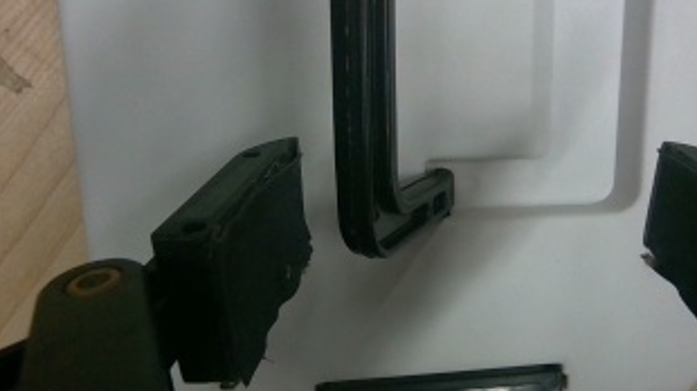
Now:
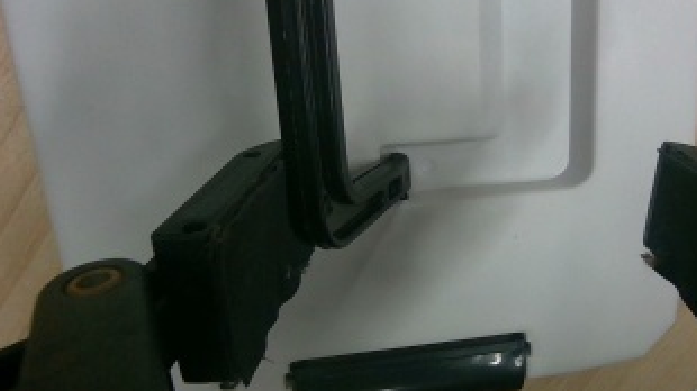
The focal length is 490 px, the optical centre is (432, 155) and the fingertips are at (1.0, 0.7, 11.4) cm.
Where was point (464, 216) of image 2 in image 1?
[506, 237]
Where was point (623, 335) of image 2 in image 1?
[665, 372]
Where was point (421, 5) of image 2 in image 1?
[474, 21]
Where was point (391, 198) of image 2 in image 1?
[435, 212]
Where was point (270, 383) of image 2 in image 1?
out of view
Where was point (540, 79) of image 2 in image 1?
[589, 100]
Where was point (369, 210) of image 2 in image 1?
[414, 222]
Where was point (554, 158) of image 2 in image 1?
[600, 181]
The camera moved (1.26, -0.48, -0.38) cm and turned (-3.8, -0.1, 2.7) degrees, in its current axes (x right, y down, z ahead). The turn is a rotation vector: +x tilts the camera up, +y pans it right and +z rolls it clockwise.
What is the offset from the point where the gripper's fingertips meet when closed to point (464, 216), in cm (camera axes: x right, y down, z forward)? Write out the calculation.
Same point in image 1: (506, 237)
Lens distortion: small
Without the rotation = (506, 237) rotated by (3.8, 0.1, -2.7) degrees = (509, 200)
Shift in x = 509 − 464 = 45 px
Pixels from centre = 509 − 432 = 77 px
Depth = (focal length × move right − pixels from centre × move ahead) ÷ shift = (490 × 1.26 − 77 × (-0.38)) ÷ 45 = (617.4 − (-29.26)) ÷ 45 = 646.66 ÷ 45 = 14.4 cm
Right of the camera = (x − centre x) × depth ÷ focal length = (464 − 432) × 14.4 ÷ 490 = 0.9 cm
Down from the camera = (y − centre y) × depth ÷ focal length = (216 − 155) × 14.4 ÷ 490 = 1.8 cm
Offset = (right, down, depth) − fingertips = (0.9, 1.8, 14.4) − (1.0, 0.7, 11.4) = (-0.1, 1.1, 3.0) cm
Between the fingers? no
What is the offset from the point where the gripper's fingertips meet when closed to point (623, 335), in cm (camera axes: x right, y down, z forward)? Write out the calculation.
Same point in image 1: (665, 372)
Lens distortion: small
Without the rotation = (665, 372) rotated by (3.8, 0.1, -2.7) degrees = (669, 324)
Shift in x = 669 − 623 = 46 px
Pixels from centre = 669 − 432 = 237 px
Depth = (focal length × move right − pixels from centre × move ahead) ÷ shift = (490 × 1.26 − 237 × (-0.38)) ÷ 46 = (617.4 − (-90.06)) ÷ 46 = 707.46 ÷ 46 = 15.4 cm
Right of the camera = (x − centre x) × depth ÷ focal length = (623 − 432) × 15.4 ÷ 490 = 6.0 cm
Down from the camera = (y − centre y) × depth ÷ focal length = (335 − 155) × 15.4 ÷ 490 = 5.7 cm
Offset = (right, down, depth) − fingertips = (6.0, 5.7, 15.4) − (1.0, 0.7, 11.4) = (5.0, 5.0, 4.0) cm
Between the fingers? no
